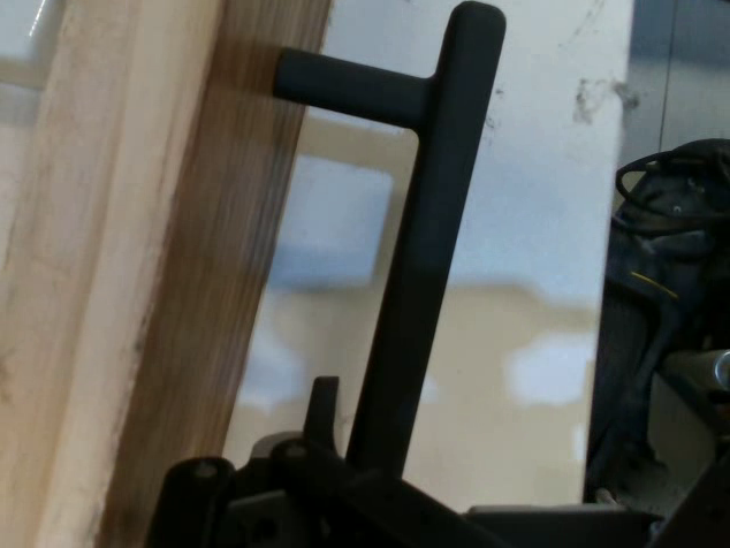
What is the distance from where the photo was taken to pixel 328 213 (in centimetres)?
24.8

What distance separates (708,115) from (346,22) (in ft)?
2.560

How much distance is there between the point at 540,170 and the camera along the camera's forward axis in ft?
0.811

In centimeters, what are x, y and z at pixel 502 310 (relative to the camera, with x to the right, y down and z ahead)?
(4.8, 1.3, 24.4)

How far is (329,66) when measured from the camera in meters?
0.167

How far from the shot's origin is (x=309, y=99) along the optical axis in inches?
6.66

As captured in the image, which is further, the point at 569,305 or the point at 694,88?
the point at 694,88

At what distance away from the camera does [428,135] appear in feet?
0.548

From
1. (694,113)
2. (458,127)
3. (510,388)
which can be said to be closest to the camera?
(458,127)

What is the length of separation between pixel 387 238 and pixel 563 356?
74 millimetres

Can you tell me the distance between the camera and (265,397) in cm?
24.5

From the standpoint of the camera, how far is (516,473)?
24.1 cm

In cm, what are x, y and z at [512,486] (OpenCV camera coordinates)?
(5.1, 7.3, 24.0)

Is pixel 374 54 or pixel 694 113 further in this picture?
pixel 694 113

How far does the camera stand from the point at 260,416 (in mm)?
245

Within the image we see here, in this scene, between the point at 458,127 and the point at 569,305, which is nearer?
the point at 458,127

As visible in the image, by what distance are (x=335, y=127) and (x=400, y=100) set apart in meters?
0.085

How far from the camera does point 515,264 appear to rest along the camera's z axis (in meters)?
0.245

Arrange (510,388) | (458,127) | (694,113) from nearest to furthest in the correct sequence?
(458,127)
(510,388)
(694,113)

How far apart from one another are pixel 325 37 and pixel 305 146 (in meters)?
0.040

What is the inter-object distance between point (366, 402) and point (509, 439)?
0.285ft

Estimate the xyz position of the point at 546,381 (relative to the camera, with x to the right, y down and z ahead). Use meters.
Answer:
(0.063, 0.037, 0.242)

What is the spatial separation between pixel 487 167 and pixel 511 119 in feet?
0.063
